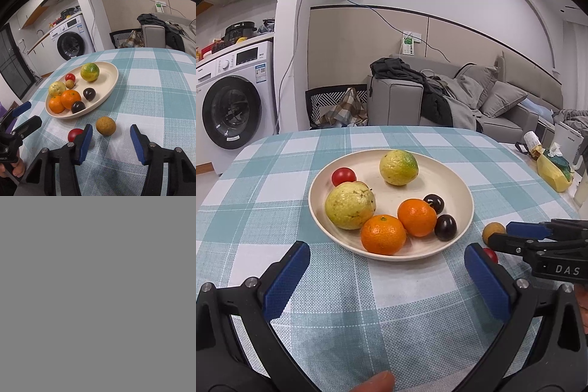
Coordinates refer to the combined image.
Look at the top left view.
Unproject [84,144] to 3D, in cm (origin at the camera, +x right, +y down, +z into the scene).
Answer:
(-1.4, 4.4, 8.0)

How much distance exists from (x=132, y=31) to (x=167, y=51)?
4.206 ft

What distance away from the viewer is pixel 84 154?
7.4cm

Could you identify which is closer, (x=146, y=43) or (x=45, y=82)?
(x=45, y=82)

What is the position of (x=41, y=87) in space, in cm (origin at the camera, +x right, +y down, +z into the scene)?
(-28.5, -5.5, 39.4)

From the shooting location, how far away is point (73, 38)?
4.111 feet

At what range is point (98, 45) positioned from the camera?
43.25 inches

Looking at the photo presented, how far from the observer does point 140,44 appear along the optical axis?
119.3 cm

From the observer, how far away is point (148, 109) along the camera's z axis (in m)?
0.133

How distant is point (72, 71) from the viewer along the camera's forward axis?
290 mm

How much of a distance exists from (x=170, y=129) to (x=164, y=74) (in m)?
0.145

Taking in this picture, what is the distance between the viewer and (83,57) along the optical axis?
453 mm

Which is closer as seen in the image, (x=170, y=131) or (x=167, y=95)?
(x=170, y=131)

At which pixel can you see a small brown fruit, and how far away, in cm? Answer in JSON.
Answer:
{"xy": [69, 84], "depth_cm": 23.7}

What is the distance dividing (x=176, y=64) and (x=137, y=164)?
0.927ft

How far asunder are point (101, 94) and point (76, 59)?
15.27 inches

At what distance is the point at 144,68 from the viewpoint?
21.6 cm

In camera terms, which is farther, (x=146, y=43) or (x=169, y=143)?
(x=146, y=43)
